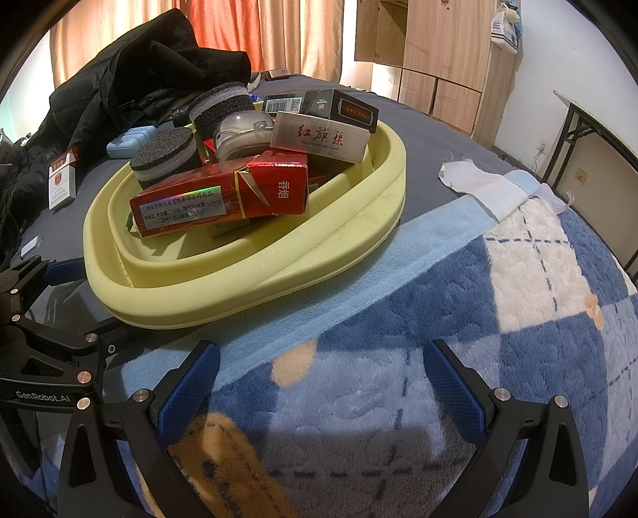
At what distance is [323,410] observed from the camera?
0.088 meters

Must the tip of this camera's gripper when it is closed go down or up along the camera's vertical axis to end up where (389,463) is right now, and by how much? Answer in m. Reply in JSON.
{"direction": "down", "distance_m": 0.042}

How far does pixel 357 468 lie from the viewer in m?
0.074

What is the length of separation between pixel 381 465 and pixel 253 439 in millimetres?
52

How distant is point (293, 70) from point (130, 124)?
5.713ft

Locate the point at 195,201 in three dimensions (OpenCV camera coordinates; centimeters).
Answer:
(-6.4, -3.3, 11.6)

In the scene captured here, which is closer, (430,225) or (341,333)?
(341,333)

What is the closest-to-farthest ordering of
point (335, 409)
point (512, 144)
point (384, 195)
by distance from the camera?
point (335, 409)
point (384, 195)
point (512, 144)

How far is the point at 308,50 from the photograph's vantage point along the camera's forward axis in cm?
154.3

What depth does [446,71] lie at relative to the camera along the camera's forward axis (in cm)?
121.4

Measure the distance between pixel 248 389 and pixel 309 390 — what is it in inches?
1.08

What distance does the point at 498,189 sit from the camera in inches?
7.63

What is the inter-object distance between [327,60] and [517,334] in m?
2.411

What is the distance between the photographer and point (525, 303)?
0.120m

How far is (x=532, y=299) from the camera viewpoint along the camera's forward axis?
0.121 metres

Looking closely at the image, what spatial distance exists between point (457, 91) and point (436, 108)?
0.848ft

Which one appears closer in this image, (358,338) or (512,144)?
(358,338)

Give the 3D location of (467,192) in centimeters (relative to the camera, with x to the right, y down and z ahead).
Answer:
(13.5, -6.7, 19.6)

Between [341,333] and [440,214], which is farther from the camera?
[440,214]

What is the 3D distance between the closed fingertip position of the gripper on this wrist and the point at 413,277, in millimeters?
59

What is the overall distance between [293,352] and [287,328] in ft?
0.040

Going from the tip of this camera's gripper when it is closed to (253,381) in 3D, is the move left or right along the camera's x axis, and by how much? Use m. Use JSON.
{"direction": "left", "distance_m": 0.030}

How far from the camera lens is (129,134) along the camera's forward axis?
293mm

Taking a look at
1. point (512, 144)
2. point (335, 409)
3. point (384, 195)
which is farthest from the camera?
point (512, 144)

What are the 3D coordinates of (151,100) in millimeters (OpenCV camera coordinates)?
(-365, -359, 364)

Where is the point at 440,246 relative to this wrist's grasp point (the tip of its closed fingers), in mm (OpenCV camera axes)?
(77, -49, 20)

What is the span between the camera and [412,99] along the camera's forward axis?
5.373 feet
